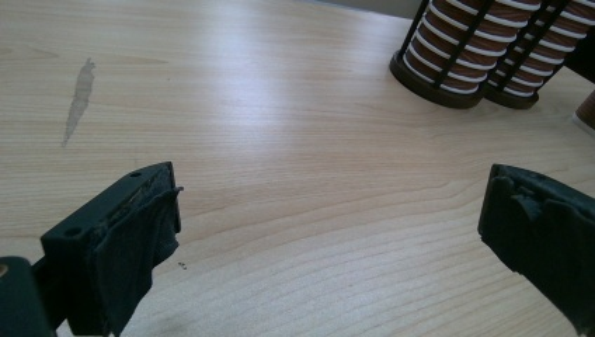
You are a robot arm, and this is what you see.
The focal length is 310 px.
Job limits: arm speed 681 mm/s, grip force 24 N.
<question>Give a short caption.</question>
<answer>Robot gripper over a light wood-grain surface</answer>
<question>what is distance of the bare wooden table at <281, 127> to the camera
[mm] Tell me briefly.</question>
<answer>That's 222 millimetres.</answer>
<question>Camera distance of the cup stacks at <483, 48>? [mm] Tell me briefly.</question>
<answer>The camera is 276 millimetres from the cup stacks at <483, 48>.</answer>
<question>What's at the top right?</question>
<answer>Brown and white ringed stacks in black holders</answer>
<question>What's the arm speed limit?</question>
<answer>681 mm/s</answer>
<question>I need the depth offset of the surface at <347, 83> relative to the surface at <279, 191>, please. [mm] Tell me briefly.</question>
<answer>Estimated 114 millimetres.</answer>
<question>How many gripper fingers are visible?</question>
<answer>Two gripper fingers are visible.</answer>
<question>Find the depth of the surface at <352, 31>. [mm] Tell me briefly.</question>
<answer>About 399 millimetres.</answer>
